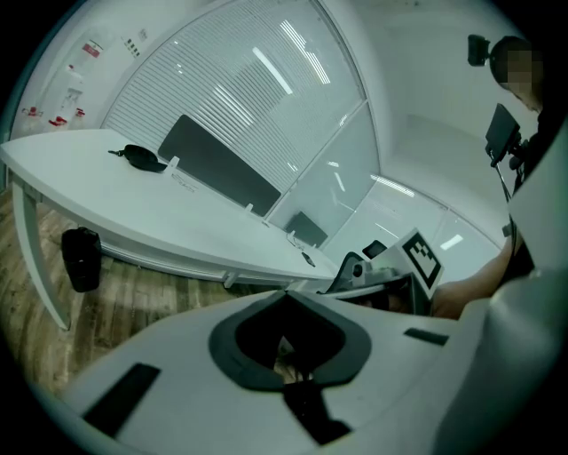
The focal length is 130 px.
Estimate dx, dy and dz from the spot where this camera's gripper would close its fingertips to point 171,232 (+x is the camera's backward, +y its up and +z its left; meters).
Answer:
(-0.118, 0.045, 0.231)

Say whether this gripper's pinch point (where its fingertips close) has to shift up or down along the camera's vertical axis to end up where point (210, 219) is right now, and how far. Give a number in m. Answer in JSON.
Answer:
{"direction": "up", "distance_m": 0.084}

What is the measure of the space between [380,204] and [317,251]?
1.245 m

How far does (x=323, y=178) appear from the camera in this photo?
3.816 feet

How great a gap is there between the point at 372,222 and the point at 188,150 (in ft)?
7.070

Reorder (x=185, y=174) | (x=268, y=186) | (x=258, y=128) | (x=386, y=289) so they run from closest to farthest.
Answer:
1. (x=386, y=289)
2. (x=185, y=174)
3. (x=258, y=128)
4. (x=268, y=186)

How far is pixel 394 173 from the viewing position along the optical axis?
1.653m

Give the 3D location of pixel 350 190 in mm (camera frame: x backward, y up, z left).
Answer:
(-1531, 469, -852)

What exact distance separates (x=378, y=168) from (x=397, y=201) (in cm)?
57.1

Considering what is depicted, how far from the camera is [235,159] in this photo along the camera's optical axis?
678 millimetres

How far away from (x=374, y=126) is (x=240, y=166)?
1.616 meters

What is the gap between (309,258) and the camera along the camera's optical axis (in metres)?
0.908

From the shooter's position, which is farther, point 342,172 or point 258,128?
point 342,172

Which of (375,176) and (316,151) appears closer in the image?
(316,151)

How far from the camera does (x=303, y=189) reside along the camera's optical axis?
1.104 metres

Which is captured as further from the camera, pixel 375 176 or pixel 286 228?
pixel 375 176

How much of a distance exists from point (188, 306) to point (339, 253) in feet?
5.943

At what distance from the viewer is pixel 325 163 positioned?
1.080 metres

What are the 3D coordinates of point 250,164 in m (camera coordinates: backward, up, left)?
(-0.768, 0.390, 0.190)

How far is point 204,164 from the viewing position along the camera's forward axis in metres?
0.601

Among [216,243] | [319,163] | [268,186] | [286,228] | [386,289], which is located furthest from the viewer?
[286,228]

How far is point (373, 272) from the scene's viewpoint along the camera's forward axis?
0.442 feet

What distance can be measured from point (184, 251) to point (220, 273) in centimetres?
92.1

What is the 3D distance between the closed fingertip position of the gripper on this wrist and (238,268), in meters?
0.263

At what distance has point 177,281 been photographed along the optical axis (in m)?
0.768

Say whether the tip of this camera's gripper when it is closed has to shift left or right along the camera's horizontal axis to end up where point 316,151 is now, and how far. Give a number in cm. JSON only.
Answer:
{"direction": "right", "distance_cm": 27.0}

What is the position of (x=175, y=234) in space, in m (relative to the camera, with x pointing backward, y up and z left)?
(-0.232, -0.012, 0.217)
